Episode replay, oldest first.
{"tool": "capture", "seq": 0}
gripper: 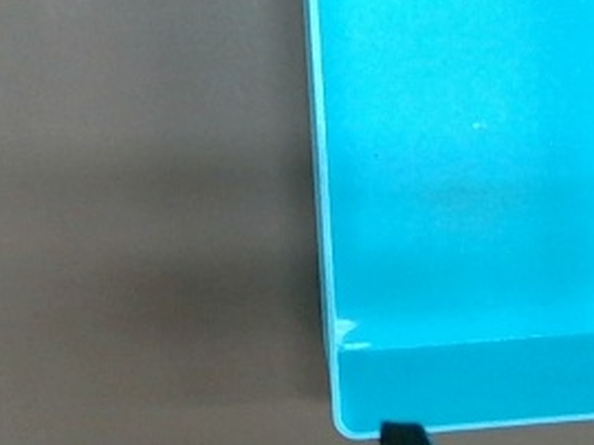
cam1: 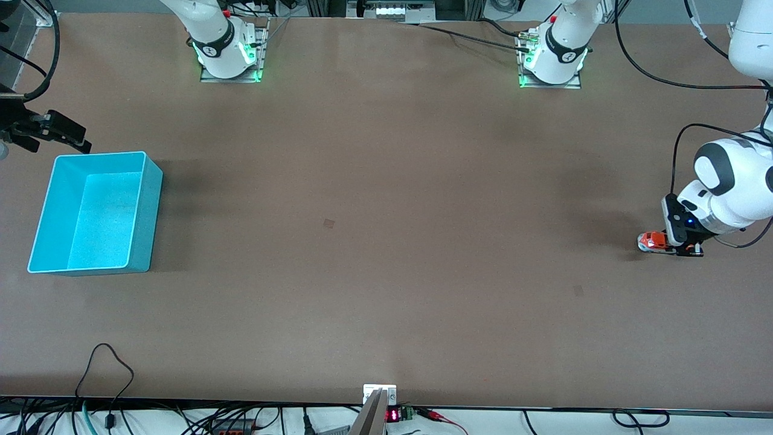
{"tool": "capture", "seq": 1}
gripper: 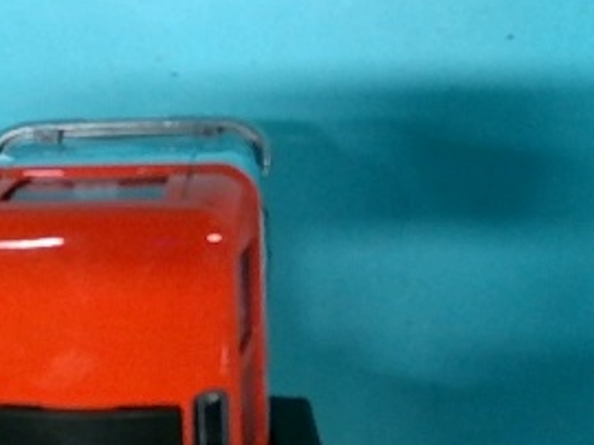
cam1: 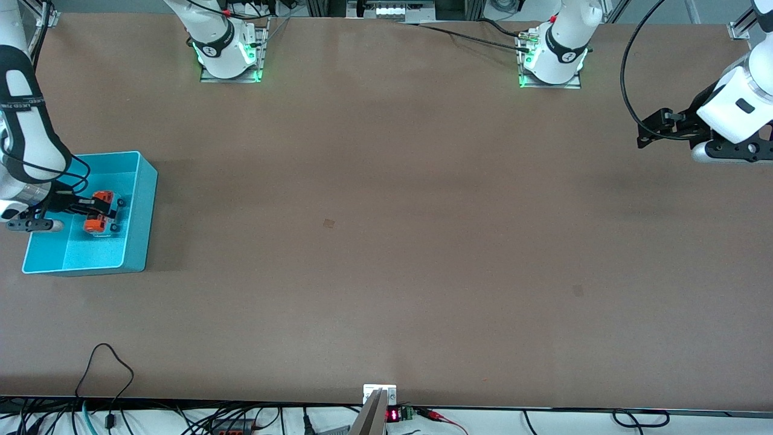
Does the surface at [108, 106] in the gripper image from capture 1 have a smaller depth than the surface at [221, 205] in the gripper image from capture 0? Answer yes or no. Yes.
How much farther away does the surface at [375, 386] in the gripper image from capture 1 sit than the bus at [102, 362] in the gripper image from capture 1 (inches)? 2.8 inches.
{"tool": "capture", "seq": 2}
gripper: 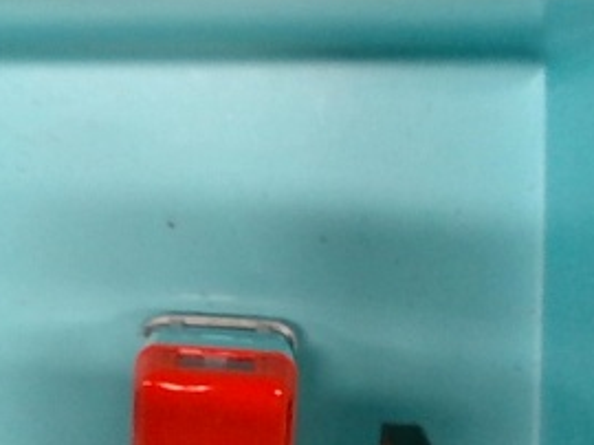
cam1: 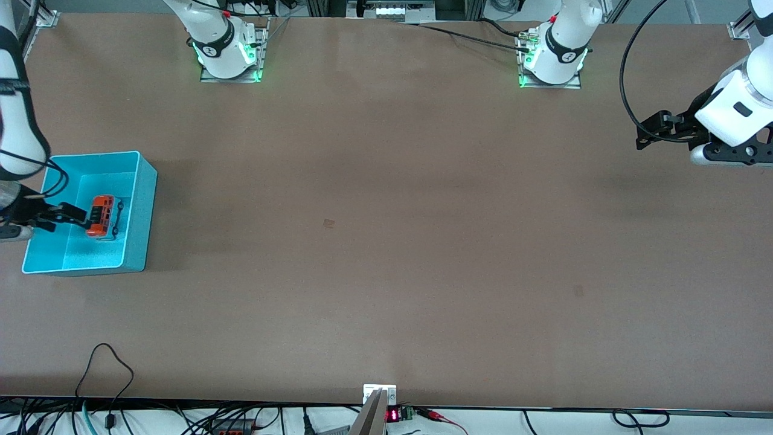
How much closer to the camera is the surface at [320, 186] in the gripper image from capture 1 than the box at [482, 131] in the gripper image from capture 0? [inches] 15.8 inches.
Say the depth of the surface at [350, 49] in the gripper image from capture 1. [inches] 6.6 inches.
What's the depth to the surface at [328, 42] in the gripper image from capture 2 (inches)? 10.6 inches.
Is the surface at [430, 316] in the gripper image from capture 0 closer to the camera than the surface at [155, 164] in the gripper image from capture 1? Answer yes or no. No.
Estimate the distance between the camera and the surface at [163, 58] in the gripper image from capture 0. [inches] 21.4 inches.
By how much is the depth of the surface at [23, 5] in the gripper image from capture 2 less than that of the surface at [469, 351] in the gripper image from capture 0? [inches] 15.2 inches.
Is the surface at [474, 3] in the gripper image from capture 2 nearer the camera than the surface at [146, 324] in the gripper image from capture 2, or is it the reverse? The surface at [474, 3] in the gripper image from capture 2.
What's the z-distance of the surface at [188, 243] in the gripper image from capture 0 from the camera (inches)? 22.7 inches.
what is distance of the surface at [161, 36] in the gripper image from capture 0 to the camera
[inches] 21.3 inches.
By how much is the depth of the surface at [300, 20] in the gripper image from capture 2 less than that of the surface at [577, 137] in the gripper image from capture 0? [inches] 13.5 inches.
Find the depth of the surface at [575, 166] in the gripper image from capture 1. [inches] 6.8 inches.
